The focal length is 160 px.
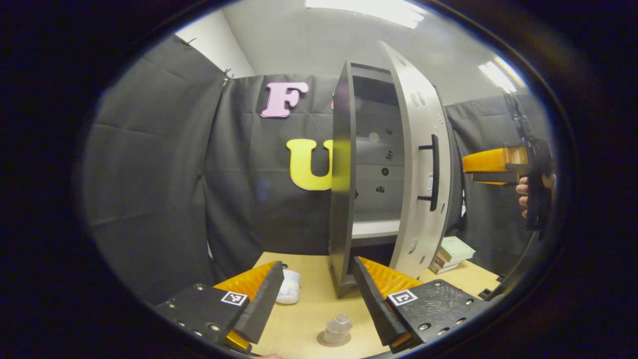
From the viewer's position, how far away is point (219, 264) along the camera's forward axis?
2.690ft

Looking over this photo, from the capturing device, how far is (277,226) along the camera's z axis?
898mm

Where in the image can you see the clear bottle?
[336,329]

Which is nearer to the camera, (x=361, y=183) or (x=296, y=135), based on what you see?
(x=361, y=183)

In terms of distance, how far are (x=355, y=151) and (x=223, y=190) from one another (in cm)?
80.2

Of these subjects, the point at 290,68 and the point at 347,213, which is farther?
the point at 290,68

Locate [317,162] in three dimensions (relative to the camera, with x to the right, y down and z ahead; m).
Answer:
(0.002, -0.135, 0.911)

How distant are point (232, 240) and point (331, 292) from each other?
685 mm

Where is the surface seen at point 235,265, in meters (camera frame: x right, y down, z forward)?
(-0.565, 0.642, 0.853)

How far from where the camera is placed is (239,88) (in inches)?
34.88

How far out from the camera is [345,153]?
0.493 m

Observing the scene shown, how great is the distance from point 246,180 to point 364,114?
2.559 ft

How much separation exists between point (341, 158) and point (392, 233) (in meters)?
0.342

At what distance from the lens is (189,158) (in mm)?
678

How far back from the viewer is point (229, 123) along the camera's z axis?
0.861m

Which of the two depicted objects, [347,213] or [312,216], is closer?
[347,213]

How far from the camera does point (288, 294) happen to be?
43.0 cm

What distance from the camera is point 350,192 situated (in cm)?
43.8
